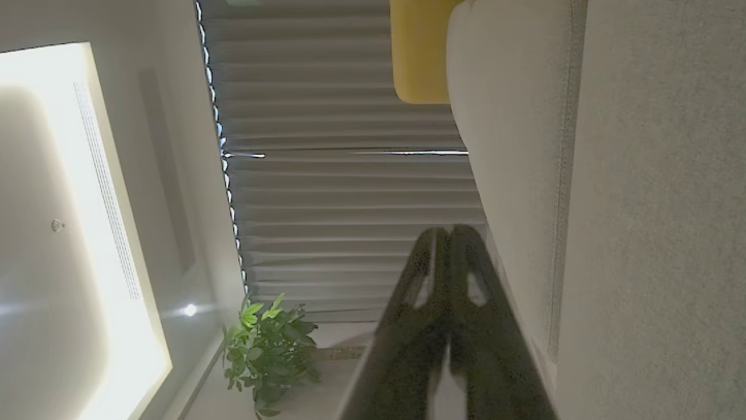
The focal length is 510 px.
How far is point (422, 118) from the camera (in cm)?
385.7
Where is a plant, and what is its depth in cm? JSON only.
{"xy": [271, 345], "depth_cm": 355.3}
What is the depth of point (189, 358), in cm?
394.1
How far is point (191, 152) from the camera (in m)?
3.91
